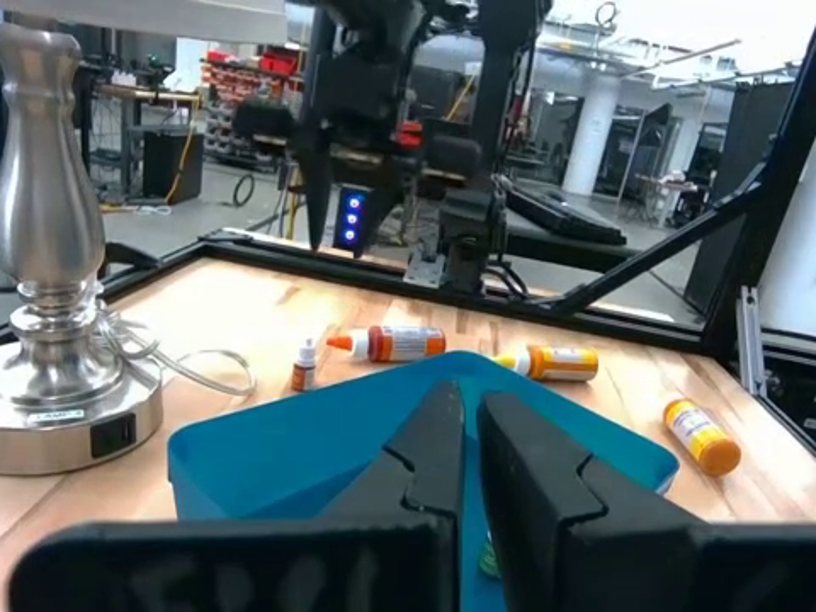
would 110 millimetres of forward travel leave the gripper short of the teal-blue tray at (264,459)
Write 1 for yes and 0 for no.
1

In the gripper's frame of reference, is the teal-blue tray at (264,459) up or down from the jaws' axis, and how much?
143 millimetres down

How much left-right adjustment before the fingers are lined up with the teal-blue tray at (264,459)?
109 millimetres left

